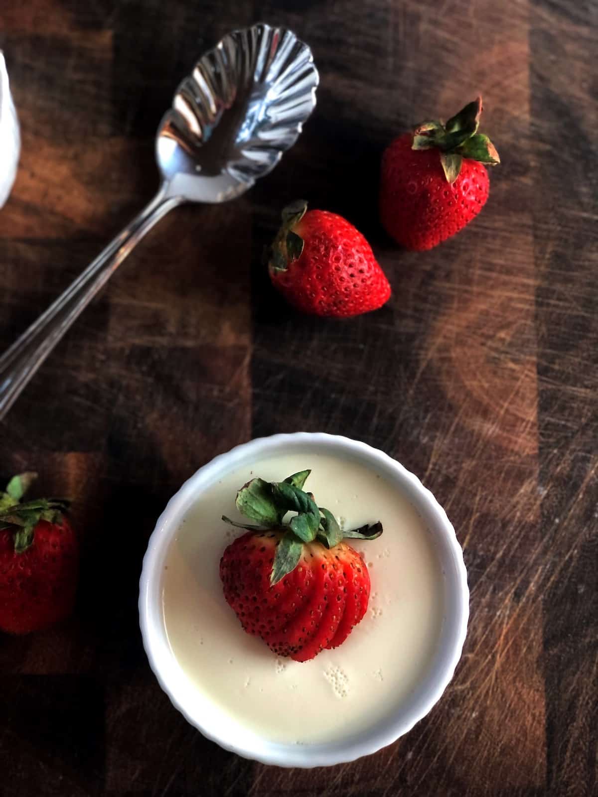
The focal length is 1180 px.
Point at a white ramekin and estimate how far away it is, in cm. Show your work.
Pixel: (402, 712)
Opposite edges: (141, 621), (466, 592)
Size in pixels = √((466 - 141)² + (621 - 592)²) = 326 px
Real size ≈ 8.9 cm
Distance from the camera = focal length × real size / size in pixels = 1180 × 8.9 / 326 = 32.2 cm
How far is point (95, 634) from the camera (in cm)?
35.5
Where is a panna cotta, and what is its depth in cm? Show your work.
Pixel: (331, 673)
Opposite edges: (185, 685), (429, 532)
Size in pixels = √((429 - 185)² + (685 - 532)²) = 288 px
Real size ≈ 7.9 cm
Distance from the camera = focal length × real size / size in pixels = 1180 × 7.9 / 288 = 32.4 cm
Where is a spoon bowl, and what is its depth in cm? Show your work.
Pixel: (237, 113)
Opposite edges: (175, 195), (296, 37)
Size in pixels = √((296 - 175)² + (195 - 37)²) = 199 px
Real size ≈ 6.2 cm
Distance from the camera = focal length × real size / size in pixels = 1180 × 6.2 / 199 = 36.8 cm
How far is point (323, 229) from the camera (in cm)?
34.1
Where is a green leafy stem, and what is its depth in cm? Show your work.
Pixel: (299, 524)
Opposite edges: (237, 497), (374, 539)
Size in pixels = √((374 - 237)² + (539 - 497)²) = 143 px
Real size ≈ 3.7 cm
Distance from the camera = focal length × real size / size in pixels = 1180 × 3.7 / 143 = 30.5 cm
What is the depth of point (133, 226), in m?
0.365
